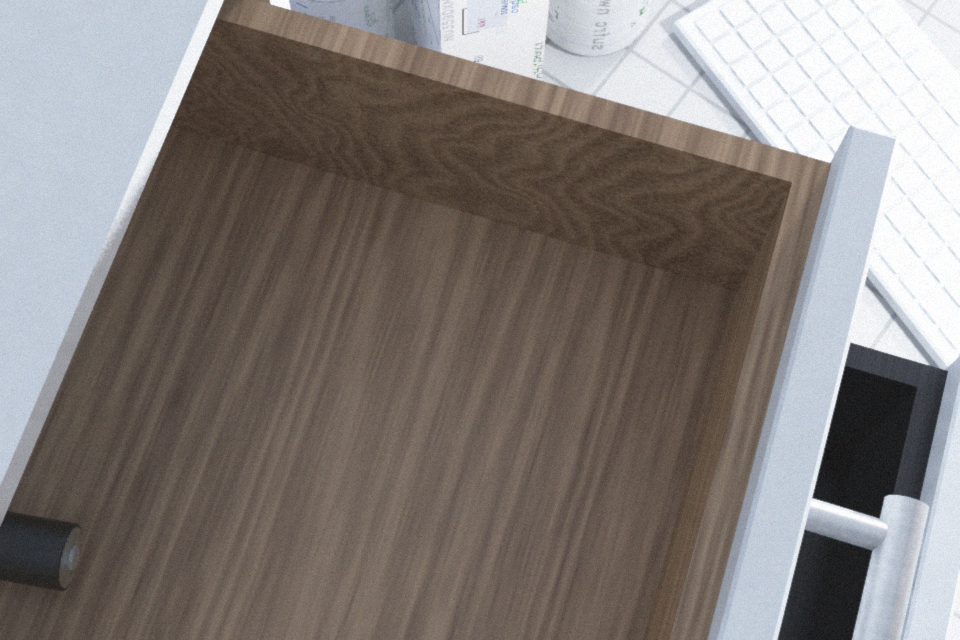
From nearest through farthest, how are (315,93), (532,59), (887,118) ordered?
(315,93), (532,59), (887,118)

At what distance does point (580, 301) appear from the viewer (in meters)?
0.441

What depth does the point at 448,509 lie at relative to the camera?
1.379 feet

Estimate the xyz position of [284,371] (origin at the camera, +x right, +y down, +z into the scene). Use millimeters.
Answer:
(-56, 15, 433)

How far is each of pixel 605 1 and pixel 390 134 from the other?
1.723 feet

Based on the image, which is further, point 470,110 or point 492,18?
point 492,18

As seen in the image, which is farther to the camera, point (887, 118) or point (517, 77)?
point (887, 118)

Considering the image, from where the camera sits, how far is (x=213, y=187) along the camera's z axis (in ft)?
1.483

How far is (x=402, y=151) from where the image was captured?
0.423 metres

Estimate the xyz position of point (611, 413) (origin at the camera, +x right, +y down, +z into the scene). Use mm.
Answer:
(37, 27, 430)

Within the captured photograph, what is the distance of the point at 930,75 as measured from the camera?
961 millimetres

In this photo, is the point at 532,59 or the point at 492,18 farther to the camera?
the point at 532,59

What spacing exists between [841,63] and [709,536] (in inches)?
26.84

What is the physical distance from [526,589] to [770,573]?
0.107m

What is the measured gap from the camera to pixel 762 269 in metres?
0.381

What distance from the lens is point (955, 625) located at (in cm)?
86.1

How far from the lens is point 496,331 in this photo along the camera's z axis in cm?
43.8

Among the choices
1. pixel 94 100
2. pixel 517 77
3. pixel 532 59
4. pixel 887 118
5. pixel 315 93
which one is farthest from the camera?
pixel 887 118

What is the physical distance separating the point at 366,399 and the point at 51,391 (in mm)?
121

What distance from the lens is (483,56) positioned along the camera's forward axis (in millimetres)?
857

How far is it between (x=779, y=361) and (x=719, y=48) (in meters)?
0.641

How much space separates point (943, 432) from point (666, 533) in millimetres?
96

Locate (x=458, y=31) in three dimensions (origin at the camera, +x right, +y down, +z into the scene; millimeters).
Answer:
(-12, -157, 825)
